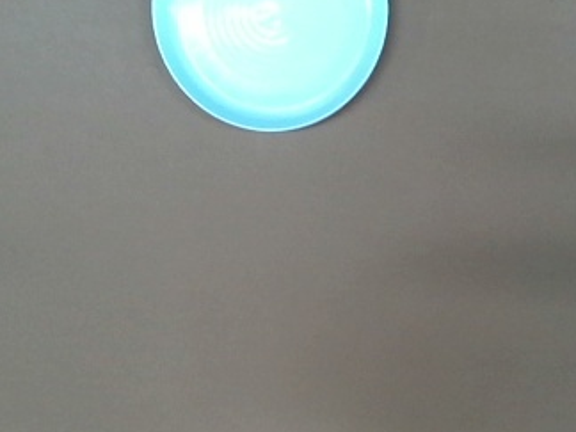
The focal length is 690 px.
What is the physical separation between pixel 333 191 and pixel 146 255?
173 millimetres

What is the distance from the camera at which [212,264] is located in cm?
60.6

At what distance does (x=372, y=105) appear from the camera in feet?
1.846

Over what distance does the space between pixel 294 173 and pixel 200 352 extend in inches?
7.28

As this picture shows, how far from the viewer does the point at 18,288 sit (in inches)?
24.87

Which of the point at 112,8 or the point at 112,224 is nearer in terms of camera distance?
the point at 112,8

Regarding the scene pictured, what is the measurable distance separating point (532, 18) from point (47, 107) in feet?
1.330

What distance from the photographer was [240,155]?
0.583m

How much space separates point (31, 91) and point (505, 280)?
0.432 m

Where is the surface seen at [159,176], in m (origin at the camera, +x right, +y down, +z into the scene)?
(-0.109, -0.033, 0.595)

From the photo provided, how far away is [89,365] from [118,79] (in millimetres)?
260

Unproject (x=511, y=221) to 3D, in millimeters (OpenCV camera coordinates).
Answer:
(188, 5, 569)

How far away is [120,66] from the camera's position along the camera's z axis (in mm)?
580

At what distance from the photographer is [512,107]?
0.550m

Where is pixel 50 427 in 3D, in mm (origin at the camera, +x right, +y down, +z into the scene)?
(-222, 199, 658)

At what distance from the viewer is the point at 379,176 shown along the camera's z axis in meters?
0.574

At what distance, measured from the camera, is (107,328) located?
0.630m

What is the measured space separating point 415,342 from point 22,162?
1.227ft

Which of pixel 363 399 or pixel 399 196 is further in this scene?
pixel 363 399

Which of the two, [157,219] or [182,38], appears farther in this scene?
[157,219]

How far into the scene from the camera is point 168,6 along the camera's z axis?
0.552 meters
